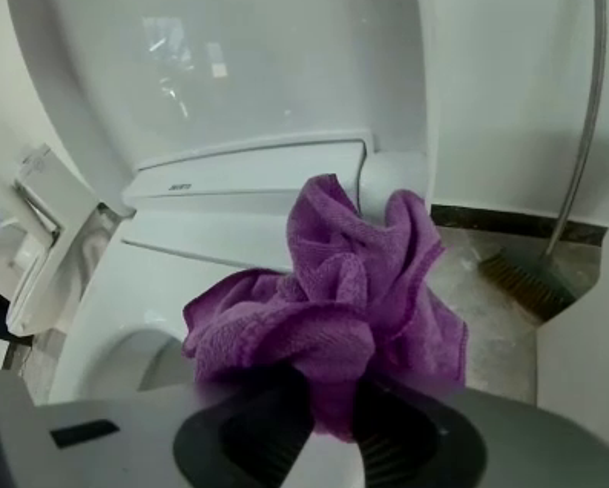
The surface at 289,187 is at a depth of 6.3 inches.
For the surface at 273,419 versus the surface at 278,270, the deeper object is the surface at 278,270.
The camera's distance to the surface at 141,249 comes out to 9.8 inches.
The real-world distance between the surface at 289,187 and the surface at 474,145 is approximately 18.9 inches.
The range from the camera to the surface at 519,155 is 14.3 inches.
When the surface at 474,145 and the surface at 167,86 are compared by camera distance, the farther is the surface at 474,145.
